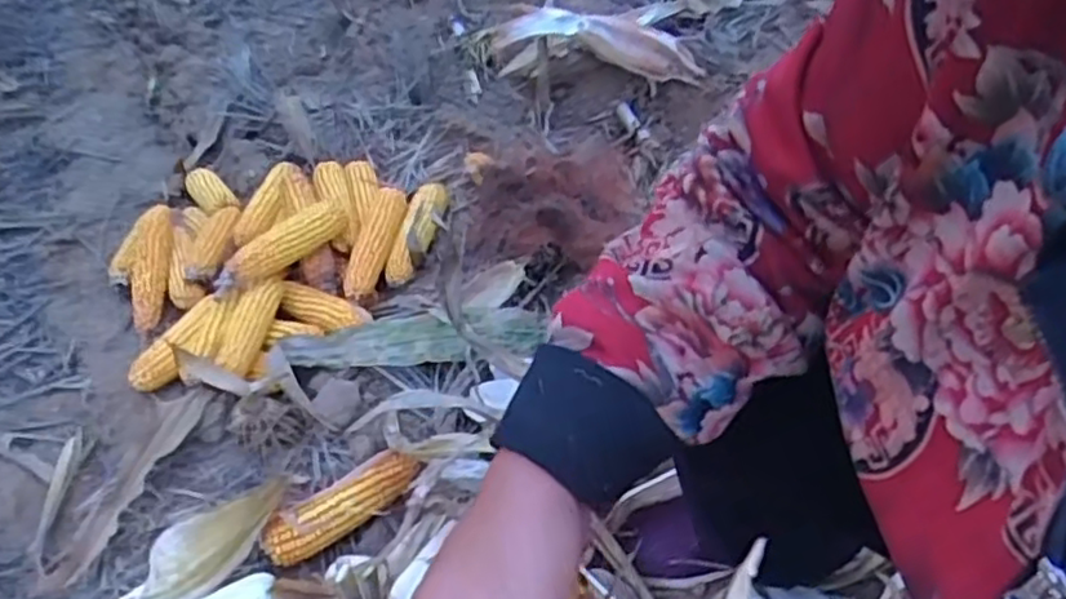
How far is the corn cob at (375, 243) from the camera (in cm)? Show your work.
Endpoints: (396, 188), (351, 300)
Actual size ≈ 17.3 cm
Size in pixels = √((396 − 351)² + (300 − 188)²) = 121 px
Focal length ≈ 800 px
Distance = focal length × actual size ÷ size in pixels = 800 × 17.3 ÷ 121 = 114.4 cm
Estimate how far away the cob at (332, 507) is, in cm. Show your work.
Endpoints: (264, 552), (419, 461)
Actual size ≈ 19.6 cm
Size in pixels = √((419 − 264)² + (552 − 461)²) = 180 px
Distance = focal length × actual size ÷ size in pixels = 800 × 19.6 ÷ 180 = 87.1 cm
